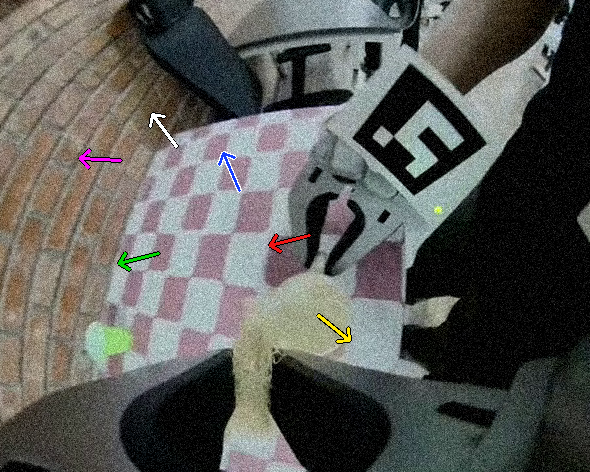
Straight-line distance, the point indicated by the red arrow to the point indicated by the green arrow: 39.8 cm.
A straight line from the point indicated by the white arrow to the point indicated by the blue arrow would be 32.4 cm long.
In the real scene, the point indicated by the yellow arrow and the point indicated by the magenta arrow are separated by 64.0 cm, point to point.
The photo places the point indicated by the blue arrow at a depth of 42.9 cm.
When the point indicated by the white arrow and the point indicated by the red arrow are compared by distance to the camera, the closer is the point indicated by the red arrow.
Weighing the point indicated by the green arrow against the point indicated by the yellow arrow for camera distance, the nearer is the point indicated by the yellow arrow.
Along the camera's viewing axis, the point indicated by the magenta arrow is 27.4 cm out.
